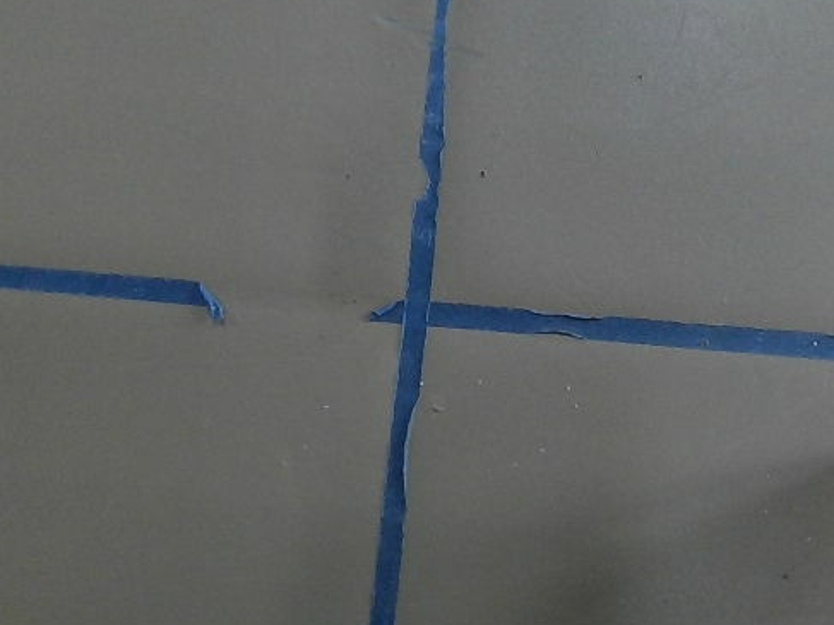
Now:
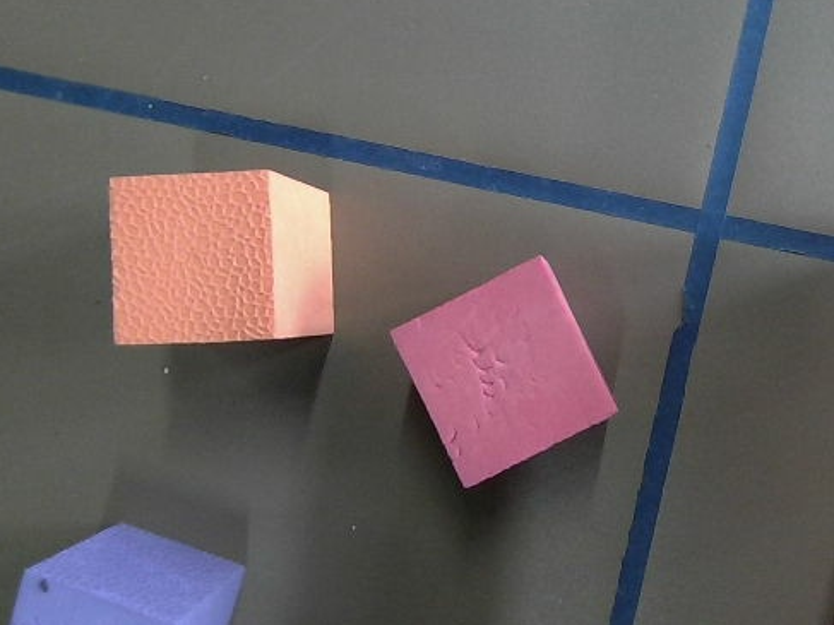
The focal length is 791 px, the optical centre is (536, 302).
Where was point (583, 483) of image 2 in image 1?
out of view
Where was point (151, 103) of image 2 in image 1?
[816, 340]
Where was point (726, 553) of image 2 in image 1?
out of view
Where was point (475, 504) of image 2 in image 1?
out of view
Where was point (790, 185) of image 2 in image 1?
out of view
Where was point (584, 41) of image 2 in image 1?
out of view
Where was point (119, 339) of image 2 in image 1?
out of view
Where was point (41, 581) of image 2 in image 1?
out of view
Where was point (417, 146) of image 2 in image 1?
out of view
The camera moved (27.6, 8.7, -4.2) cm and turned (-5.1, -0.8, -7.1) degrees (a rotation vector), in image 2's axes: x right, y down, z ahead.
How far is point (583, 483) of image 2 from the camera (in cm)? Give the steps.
Match in image 1: out of view, so can't triangulate
Depth by eye ~ 32.9 cm
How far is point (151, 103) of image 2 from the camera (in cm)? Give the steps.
Match in image 1: (816, 340)
Lens distortion: small
Without the rotation = (816, 340) rotated by (5.1, 0.8, 7.1) degrees = (825, 305)
Parallax in x = 825 - 151 = 674 px
Pixels from centre = 825 - 536 = 289 px
Depth = (focal length * move right - pixels from centre * move ahead) / parallax = (791 * 27.6 - 289 * (-4.2)) / 674 = (21831.6 - (-1213.8)) / 674 = 23045.4 / 674 = 34.2 cm
